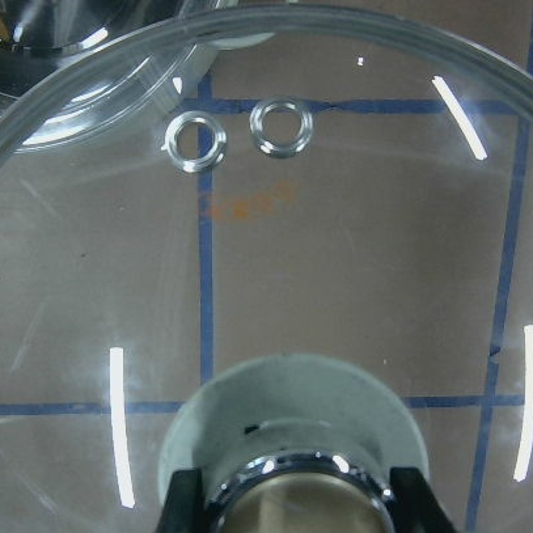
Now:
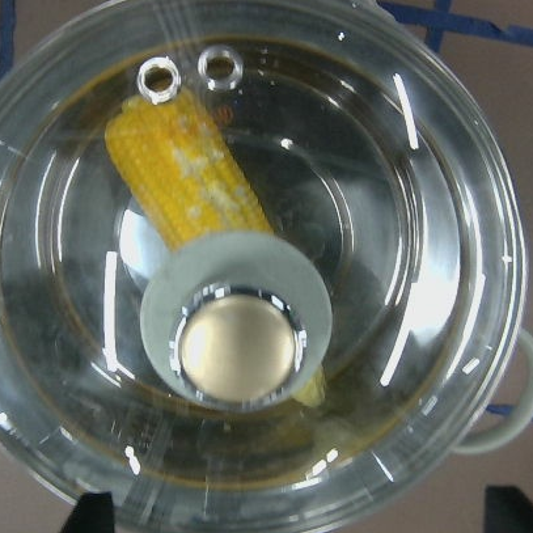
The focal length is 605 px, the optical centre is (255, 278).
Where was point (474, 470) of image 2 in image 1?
[339, 172]
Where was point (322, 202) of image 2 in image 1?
out of view
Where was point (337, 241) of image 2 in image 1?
out of view
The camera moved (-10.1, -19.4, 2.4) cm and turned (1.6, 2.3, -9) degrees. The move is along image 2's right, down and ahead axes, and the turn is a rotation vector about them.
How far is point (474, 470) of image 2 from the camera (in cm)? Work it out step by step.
In image 1: (339, 172)
Lens distortion: small
Corrected for the turn = (339, 172) rotated by (-1.6, -2.3, 9) degrees = (328, 202)
Shift in y = 202 - 470 = -268 px
Pixels from centre = 202 - 278 = -76 px
Depth = (focal length * move down - pixels from centre * move ahead) / shift = (605 * (-19.4) - (-76) * 2.4) / (-268) = (-11737 - (-182.4)) / (-268) = -11554.6 / (-268) = 43.1 cm
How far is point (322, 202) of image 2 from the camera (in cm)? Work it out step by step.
In image 1: out of view, so can't triangulate
Depth by eye ~ 34.6 cm
